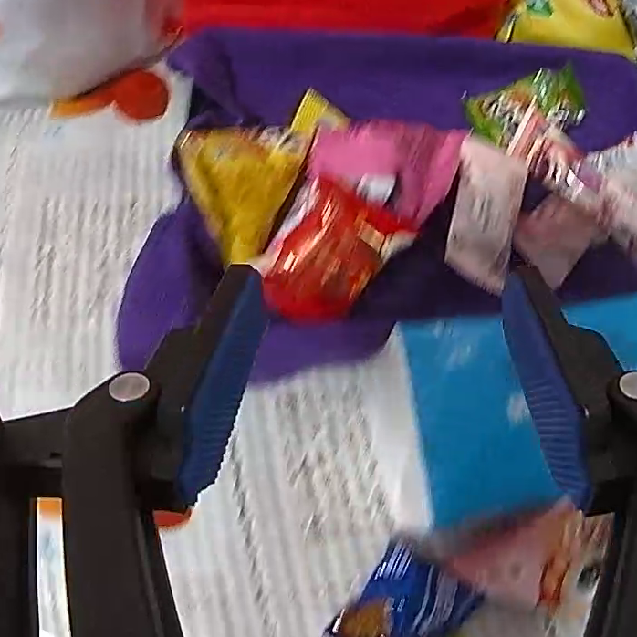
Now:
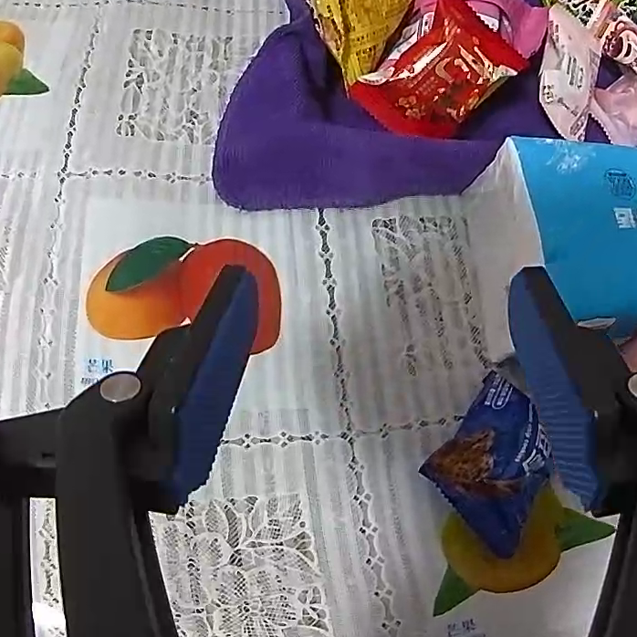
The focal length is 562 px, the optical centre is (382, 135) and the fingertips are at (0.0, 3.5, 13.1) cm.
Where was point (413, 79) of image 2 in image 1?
[297, 267]
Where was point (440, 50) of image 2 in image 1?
[323, 234]
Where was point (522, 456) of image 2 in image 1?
[420, 620]
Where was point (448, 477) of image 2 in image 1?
out of view
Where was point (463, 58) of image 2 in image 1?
[350, 236]
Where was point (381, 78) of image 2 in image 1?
[267, 264]
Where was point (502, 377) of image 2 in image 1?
[401, 547]
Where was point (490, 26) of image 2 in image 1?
[379, 197]
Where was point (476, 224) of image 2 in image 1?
[377, 399]
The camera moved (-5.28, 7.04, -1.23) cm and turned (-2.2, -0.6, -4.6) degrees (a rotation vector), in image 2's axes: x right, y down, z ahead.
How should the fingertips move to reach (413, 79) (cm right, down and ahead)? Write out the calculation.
In image 1: (297, 267)
Lens distortion: small
Corrected for the turn = (297, 267) rotated by (2.2, 0.6, 4.6) degrees = (294, 237)
Shift in y = 237 - 79 = 158 px
Pixels from centre = 237 - 135 = 102 px
Depth = (focal length * move down - pixels from centre * move ahead) / shift = (562 * 7.04 - 102 * (-1.23)) / 158 = (3956.48 - (-125.46)) / 158 = 4081.94 / 158 = 25.8 cm
Right of the camera = (x - centre x) * depth / focal length = (413 - 382) * 25.8 / 562 = 1.4 cm
Down from the camera = (y - centre y) * depth / focal length = (79 - 135) * 25.8 / 562 = -2.6 cm
From the fingertips = (right, down, depth) - fingertips = (1.4, -2.6, 25.8) - (0.0, 3.5, 13.1) = (1.4, -6.1, 12.7) cm
Is that point where the fingertips would close? no
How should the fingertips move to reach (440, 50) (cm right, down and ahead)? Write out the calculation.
In image 1: (323, 234)
Lens distortion: small
Corrected for the turn = (323, 234) rotated by (2.2, 0.6, 4.6) degrees = (322, 207)
Shift in y = 207 - 50 = 157 px
Pixels from centre = 207 - 135 = 72 px
Depth = (focal length * move down - pixels from centre * move ahead) / shift = (562 * 7.04 - 72 * (-1.23)) / 157 = (3956.48 - (-88.56)) / 157 = 4045.04 / 157 = 25.8 cm
Right of the camera = (x - centre x) * depth / focal length = (440 - 382) * 25.8 / 562 = 2.7 cm
Down from the camera = (y - centre y) * depth / focal length = (50 - 135) * 25.8 / 562 = -3.9 cm
From the fingertips = (right, down, depth) - fingertips = (2.7, -3.9, 25.8) - (0.0, 3.5, 13.1) = (2.7, -7.4, 12.7) cm
Is that point where the fingertips would close? no
